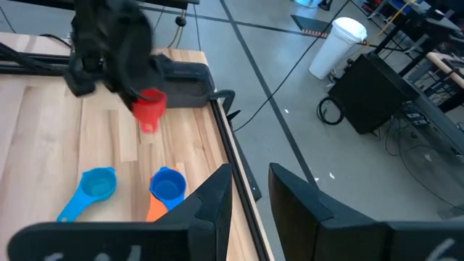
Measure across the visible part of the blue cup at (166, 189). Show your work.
Physical span ≈ 7.5 cm
Endpoints: (157, 198), (181, 175)
Span in the image = √((181 − 157)² + (198 − 175)²) = 33 px
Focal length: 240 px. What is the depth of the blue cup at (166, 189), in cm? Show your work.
Depth = focal length × physical span / span in the image = 240 × 7.5 / 33 = 54.5 cm
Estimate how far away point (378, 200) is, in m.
1.966
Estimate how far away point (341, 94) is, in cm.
250.2
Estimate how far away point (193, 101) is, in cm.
76.5
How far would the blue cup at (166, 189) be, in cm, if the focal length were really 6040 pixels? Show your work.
Depth = focal length × physical span / span in the image = 6040 × 7.5 / 33 = 1372.7 cm
